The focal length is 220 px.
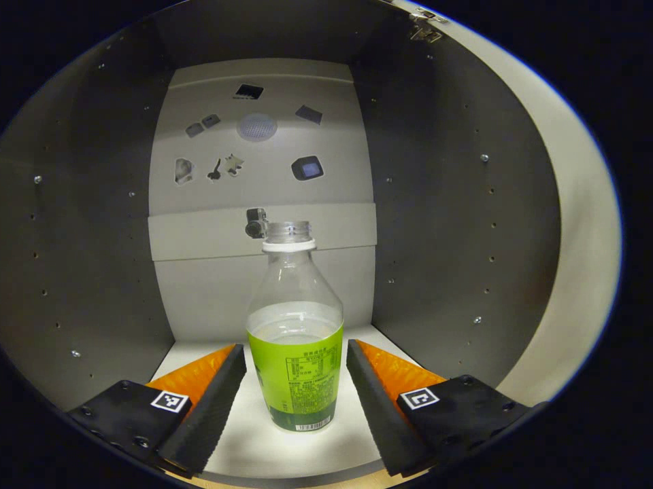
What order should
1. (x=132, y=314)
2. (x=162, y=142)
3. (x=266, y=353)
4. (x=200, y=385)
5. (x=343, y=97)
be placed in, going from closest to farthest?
(x=200, y=385)
(x=266, y=353)
(x=132, y=314)
(x=162, y=142)
(x=343, y=97)

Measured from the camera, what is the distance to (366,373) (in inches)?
3.84

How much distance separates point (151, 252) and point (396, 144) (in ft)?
1.28

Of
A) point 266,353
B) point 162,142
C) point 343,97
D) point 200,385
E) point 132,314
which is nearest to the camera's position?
point 200,385

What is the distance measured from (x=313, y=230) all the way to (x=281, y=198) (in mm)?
68

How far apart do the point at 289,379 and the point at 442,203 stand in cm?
21.9

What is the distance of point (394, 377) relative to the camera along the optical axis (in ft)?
0.29

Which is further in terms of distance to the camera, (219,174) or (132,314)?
(219,174)

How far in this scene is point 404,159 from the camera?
0.25 meters

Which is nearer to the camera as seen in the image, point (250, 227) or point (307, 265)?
point (307, 265)

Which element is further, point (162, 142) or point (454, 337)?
point (162, 142)

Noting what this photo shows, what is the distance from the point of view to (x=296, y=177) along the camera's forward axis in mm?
297

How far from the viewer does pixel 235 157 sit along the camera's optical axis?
0.897 feet

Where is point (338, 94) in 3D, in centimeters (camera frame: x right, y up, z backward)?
(3.6, 31.2, -31.1)

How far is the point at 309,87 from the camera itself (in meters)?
0.30

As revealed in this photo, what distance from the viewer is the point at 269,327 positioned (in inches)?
4.18

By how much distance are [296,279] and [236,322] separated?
22.6 centimetres

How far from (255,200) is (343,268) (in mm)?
167

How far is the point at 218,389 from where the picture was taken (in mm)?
74

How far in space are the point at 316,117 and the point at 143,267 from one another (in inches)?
14.69

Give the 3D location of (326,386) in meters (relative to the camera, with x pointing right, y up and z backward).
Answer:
(0.004, -0.104, -0.114)

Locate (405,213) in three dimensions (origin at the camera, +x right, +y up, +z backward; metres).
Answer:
(0.101, 0.044, -0.263)

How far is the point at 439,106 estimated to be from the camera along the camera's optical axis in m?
0.16
